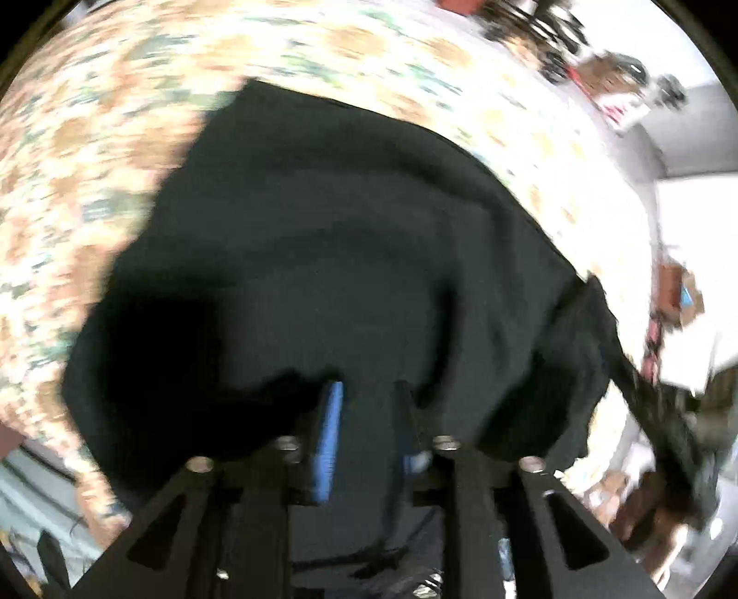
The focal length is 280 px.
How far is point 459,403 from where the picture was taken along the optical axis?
0.609ft

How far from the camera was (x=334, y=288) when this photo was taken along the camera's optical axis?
154 millimetres

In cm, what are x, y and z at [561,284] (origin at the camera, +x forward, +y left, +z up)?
(21.5, -17.9, 2.9)

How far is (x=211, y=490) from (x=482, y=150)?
0.265 meters

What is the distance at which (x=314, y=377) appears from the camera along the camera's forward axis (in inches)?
6.16

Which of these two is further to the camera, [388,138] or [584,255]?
[584,255]

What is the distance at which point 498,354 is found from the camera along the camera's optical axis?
192 millimetres

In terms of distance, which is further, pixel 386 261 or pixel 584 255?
pixel 584 255

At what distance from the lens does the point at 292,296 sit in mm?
147

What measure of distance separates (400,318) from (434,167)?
0.323 feet

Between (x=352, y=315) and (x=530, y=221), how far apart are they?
6.54 inches

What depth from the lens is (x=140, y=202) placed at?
124mm

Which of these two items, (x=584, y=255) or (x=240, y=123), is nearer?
(x=240, y=123)

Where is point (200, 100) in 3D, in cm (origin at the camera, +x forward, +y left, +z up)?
(13.1, 11.8, 15.4)

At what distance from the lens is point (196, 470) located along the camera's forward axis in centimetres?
6.1

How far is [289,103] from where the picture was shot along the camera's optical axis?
132 mm

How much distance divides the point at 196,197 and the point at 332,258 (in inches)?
3.42
